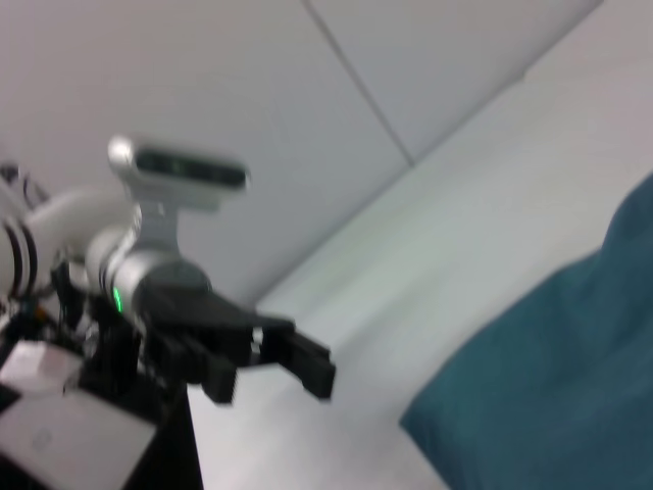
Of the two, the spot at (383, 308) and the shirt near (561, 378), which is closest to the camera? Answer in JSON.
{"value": "shirt near (561, 378)"}
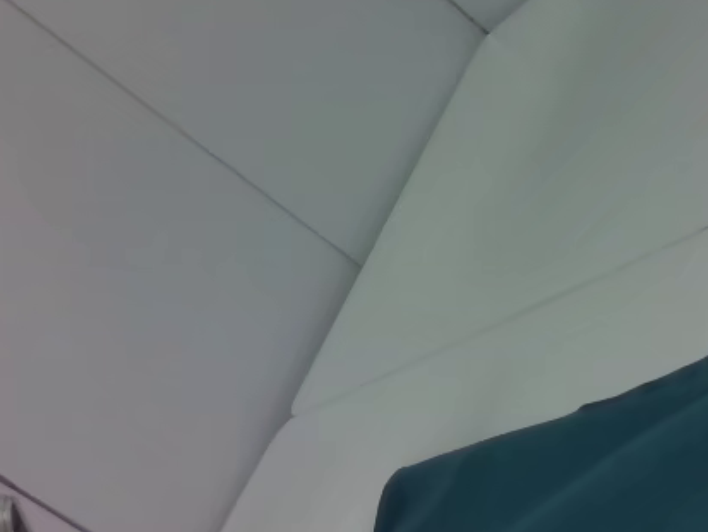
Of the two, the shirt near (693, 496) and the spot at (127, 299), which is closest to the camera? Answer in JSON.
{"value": "shirt near (693, 496)"}
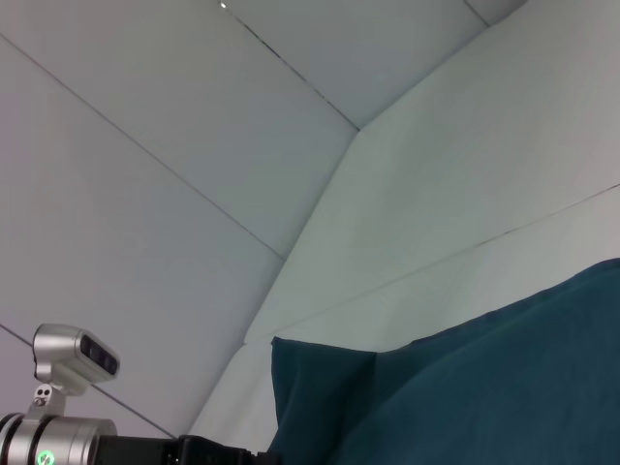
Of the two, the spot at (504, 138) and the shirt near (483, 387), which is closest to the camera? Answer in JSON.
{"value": "shirt near (483, 387)"}
